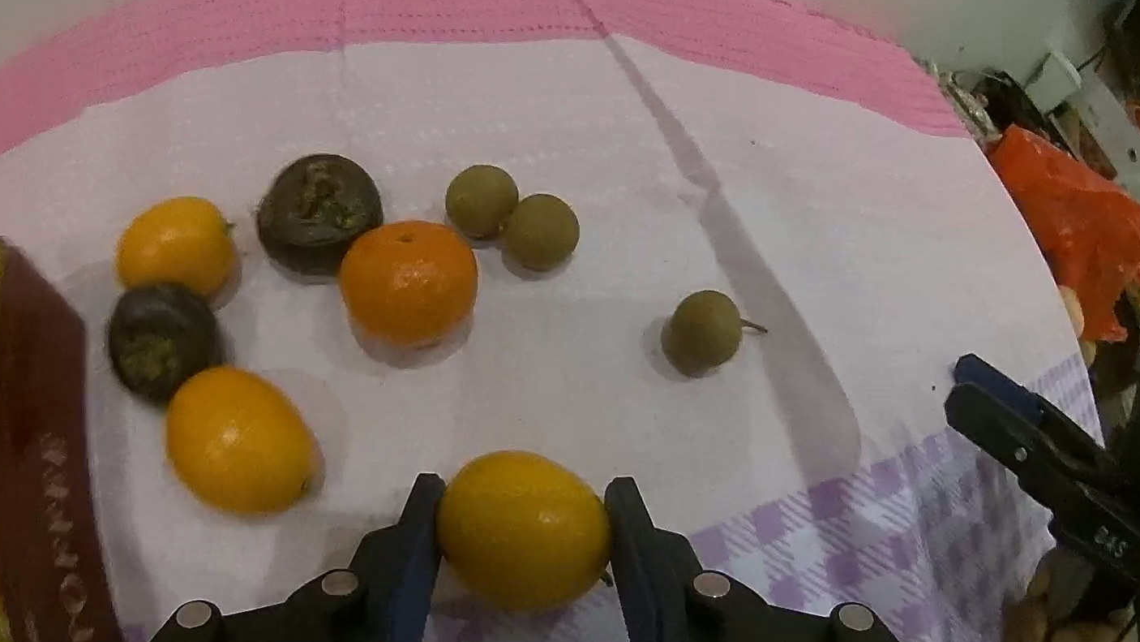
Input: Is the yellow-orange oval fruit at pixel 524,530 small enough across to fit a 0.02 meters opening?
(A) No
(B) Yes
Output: (A)
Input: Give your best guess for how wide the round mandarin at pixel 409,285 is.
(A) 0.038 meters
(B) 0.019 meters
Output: (A)
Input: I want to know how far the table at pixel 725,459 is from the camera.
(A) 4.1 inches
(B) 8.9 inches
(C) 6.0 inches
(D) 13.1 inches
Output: (C)
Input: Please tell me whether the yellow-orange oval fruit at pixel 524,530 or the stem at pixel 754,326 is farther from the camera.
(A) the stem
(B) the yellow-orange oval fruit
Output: (A)
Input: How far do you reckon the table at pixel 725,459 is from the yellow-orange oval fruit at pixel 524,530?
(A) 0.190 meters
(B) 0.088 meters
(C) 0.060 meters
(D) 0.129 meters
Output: (B)
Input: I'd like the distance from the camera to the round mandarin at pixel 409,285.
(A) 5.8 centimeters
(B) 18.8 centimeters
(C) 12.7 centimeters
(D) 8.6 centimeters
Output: (C)
